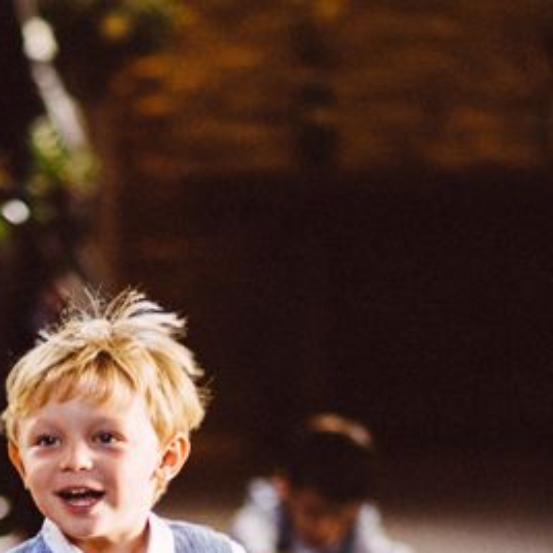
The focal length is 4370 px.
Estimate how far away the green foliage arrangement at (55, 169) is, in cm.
1128.3
